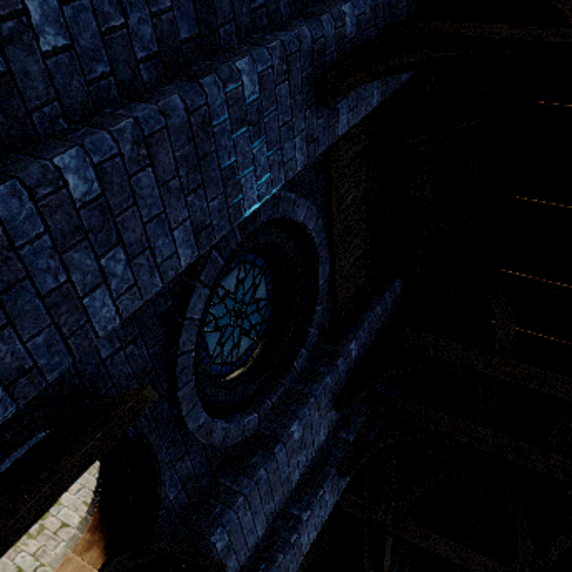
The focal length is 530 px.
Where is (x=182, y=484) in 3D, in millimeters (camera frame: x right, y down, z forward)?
(-987, 1907, 4941)

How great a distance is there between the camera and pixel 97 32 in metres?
2.99

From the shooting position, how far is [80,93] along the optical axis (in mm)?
2984

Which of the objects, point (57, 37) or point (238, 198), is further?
point (238, 198)

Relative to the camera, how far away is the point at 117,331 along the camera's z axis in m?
3.75

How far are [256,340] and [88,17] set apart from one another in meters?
3.66

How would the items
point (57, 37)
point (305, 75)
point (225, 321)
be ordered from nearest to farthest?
point (57, 37) < point (305, 75) < point (225, 321)

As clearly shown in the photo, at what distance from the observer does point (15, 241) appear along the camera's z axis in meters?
2.53

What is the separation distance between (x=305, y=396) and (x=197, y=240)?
3231 millimetres

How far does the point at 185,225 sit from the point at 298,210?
1.97 meters

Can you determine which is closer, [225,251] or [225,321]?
[225,251]

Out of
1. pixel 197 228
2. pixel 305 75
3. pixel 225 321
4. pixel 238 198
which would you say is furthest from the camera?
pixel 225 321

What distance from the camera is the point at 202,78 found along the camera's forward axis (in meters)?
3.41

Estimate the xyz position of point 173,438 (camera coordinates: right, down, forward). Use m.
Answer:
(-0.99, 1.36, 4.64)

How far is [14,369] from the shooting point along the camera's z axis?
2.66 metres

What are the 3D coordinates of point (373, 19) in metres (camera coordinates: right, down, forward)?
(0.79, -2.36, 5.01)

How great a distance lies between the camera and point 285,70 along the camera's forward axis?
4.03 metres

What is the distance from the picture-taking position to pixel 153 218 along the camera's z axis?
10.7ft

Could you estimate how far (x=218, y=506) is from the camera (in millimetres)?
5255

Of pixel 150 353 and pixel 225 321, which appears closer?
pixel 150 353

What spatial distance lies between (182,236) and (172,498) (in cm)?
270

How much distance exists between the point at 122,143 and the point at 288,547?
19.4 ft

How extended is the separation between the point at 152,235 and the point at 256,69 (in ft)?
4.54
